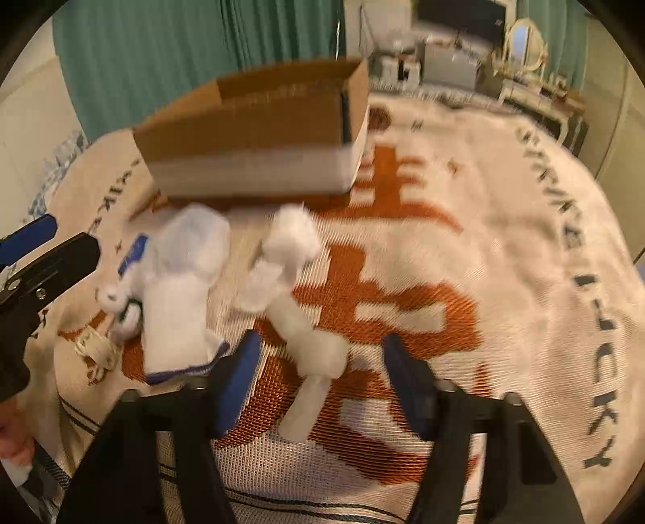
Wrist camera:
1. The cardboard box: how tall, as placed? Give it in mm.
It's 108 millimeters tall.
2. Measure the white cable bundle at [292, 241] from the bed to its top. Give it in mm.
I'd say 31 millimeters.
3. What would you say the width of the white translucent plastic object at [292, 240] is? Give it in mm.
Best guess: 38 millimeters.
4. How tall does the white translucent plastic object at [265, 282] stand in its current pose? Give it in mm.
I'd say 17 millimeters.
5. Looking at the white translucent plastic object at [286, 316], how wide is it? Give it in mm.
Roughly 21 millimeters.
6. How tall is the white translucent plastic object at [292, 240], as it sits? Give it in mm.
I'd say 31 millimeters.
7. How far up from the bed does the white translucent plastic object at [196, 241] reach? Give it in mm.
Its top is 53 millimeters up.
